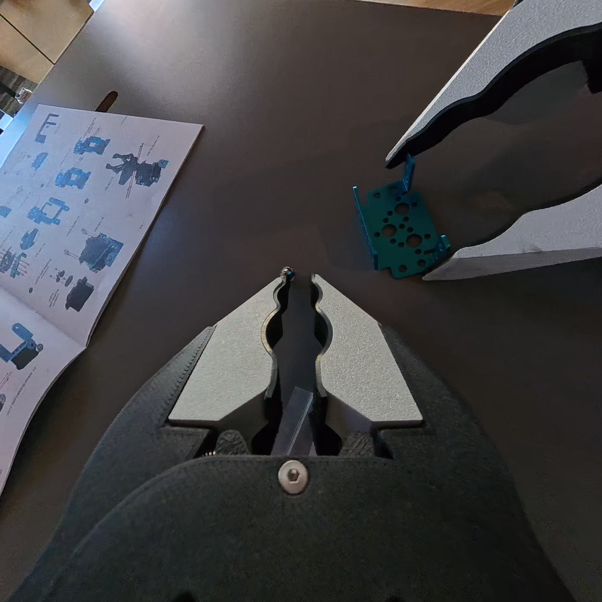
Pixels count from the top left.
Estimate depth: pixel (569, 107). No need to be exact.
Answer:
Maybe 5in.
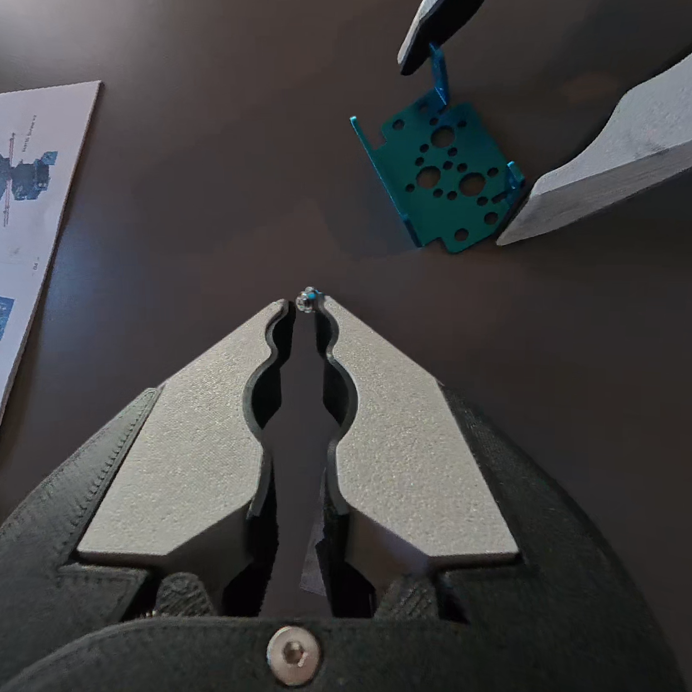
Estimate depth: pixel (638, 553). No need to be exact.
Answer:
Maybe 5in.
